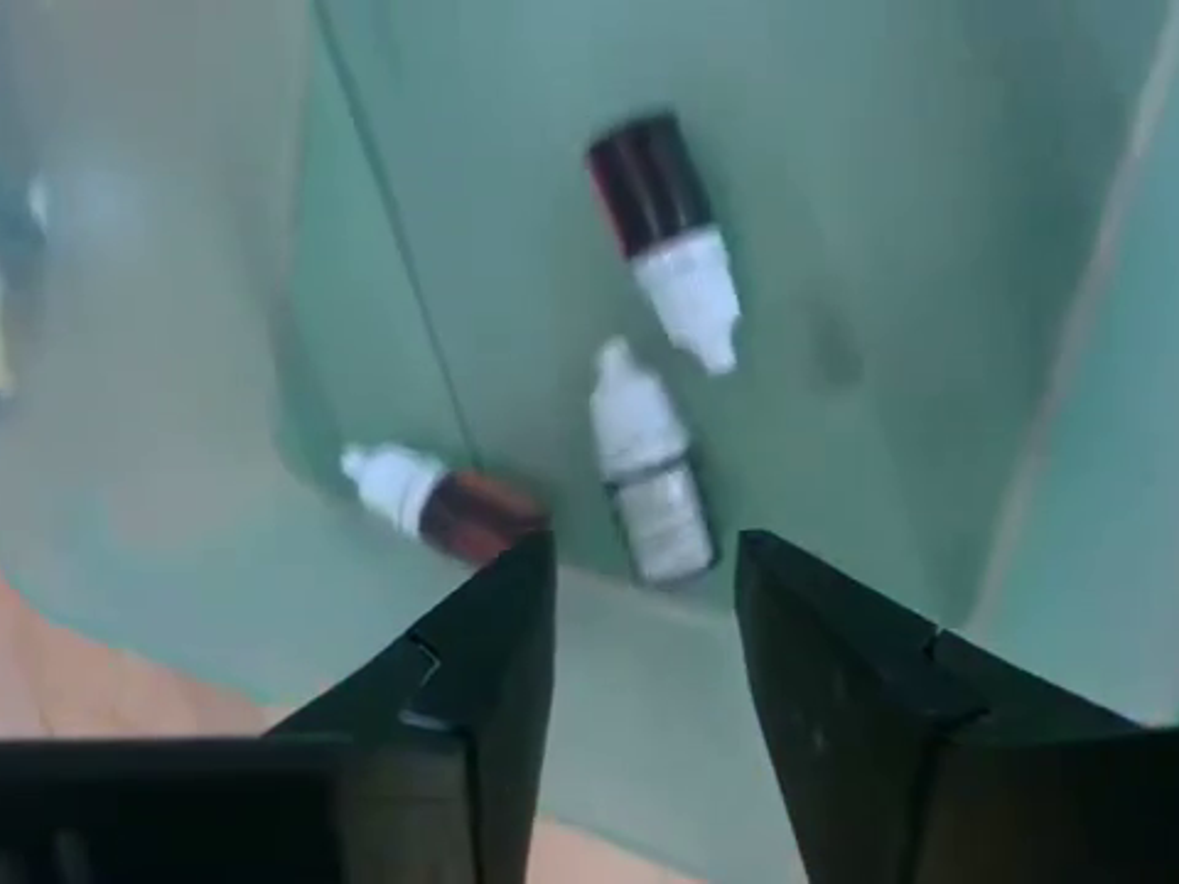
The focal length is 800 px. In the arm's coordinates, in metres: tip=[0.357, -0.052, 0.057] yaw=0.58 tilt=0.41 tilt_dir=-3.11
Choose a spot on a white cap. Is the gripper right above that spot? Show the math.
White cap: at (394, 482)
Going straight down, the gripper lands at: (744, 487)
Error right in the image: about -0.078 m
Error up in the image: about -0.002 m
Image right, in the arm's axes = (cos(yaw), sin(yaw)) = (cos(0.58), sin(0.58)) = (0.836, 0.548)
Image up, in the arm's axes = (-sin(yaw), cos(yaw)) = (-0.548, 0.836)
Move = error right * image right + error up * image up = -0.078 * (0.836, 0.548) + (-0.002) * (-0.548, 0.836) = (-0.064, -0.044) m
New position = tip + move = (0.357, -0.052) + (-0.064, -0.044) = (0.293, -0.096) m
Distance to move = sqrt((-0.064)^2 + (-0.044)^2) = 0.078 m
Lined up (within 0.02 m)? 0.078 >= 0.02, so no
